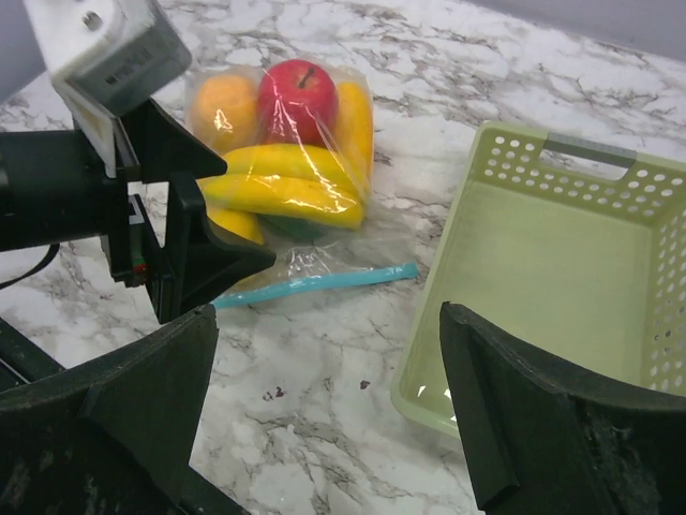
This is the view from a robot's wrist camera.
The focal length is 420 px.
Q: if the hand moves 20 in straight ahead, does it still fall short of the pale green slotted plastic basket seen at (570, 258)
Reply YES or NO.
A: NO
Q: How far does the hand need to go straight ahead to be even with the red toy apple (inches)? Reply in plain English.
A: It's 10.6 in.
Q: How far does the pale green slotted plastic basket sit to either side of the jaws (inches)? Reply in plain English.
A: Around 9.3 in right.
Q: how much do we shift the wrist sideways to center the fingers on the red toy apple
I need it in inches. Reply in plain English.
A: Estimate: 1.5 in left.
